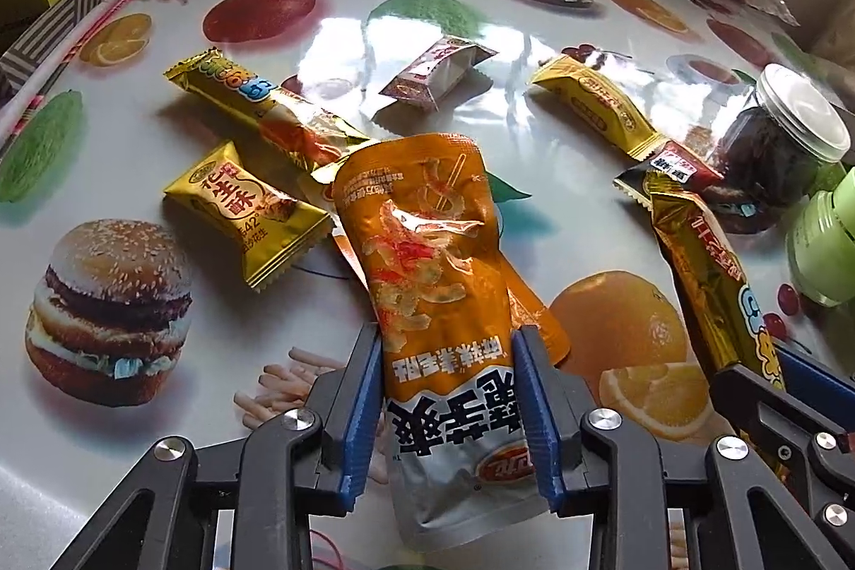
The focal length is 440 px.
Looking at the picture, what's the actual width of the orange-and-silver foil snack pouch? Use metres. Leave out the unit. 0.035
Compare the depth of the long gold bar wrapper and the orange-and-silver foil snack pouch. Which is farther? long gold bar wrapper
Determine whether the glossy round table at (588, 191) or the small square gold candy packet is closer to the camera. small square gold candy packet
